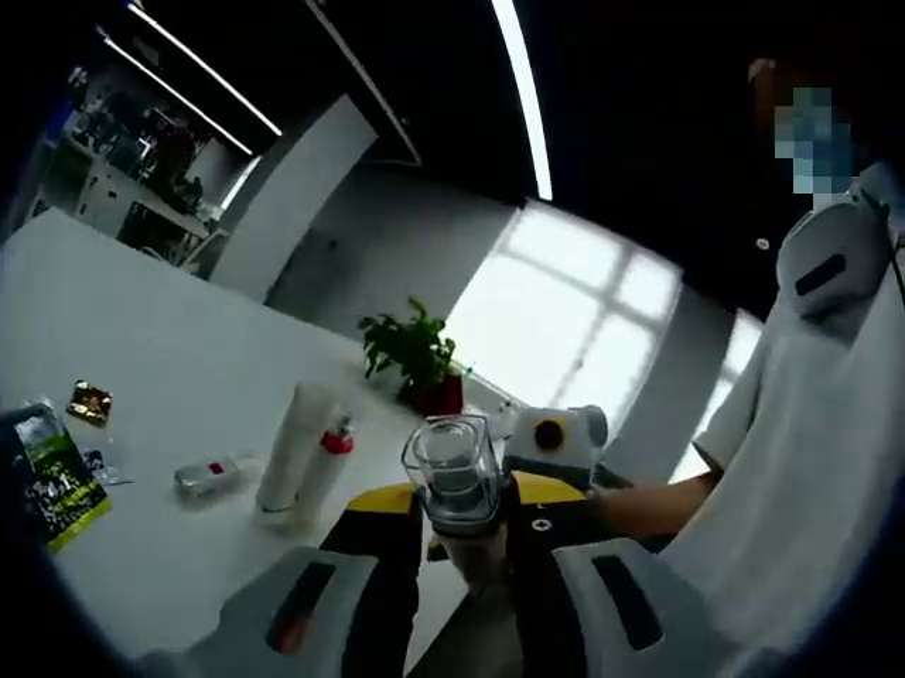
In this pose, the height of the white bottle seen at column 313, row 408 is 18.2 centimeters.
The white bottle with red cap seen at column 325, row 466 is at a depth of 26.9 centimeters.
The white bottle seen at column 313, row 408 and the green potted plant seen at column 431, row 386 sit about 86.6 centimeters from each other.
